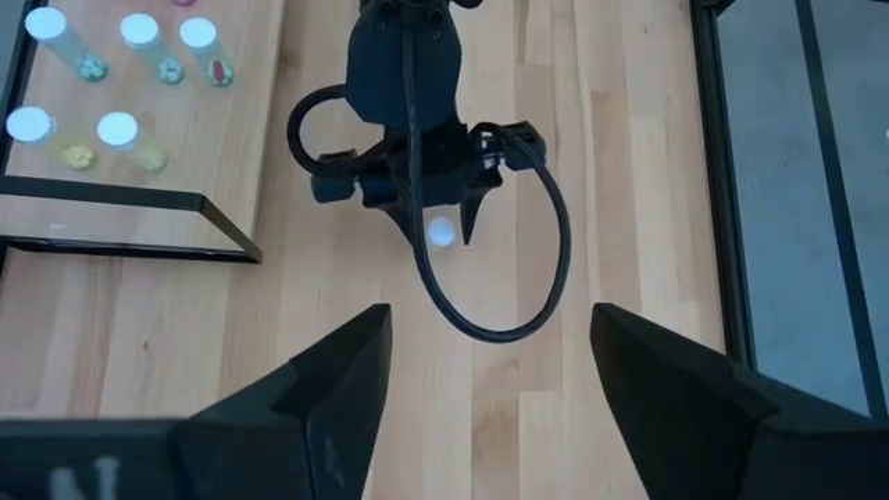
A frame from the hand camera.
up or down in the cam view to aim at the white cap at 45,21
Up.
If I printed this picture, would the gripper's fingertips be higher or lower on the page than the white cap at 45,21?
Lower.
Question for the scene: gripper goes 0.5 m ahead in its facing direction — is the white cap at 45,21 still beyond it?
Nope.
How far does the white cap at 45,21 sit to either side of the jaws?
Left: 0.310 m.
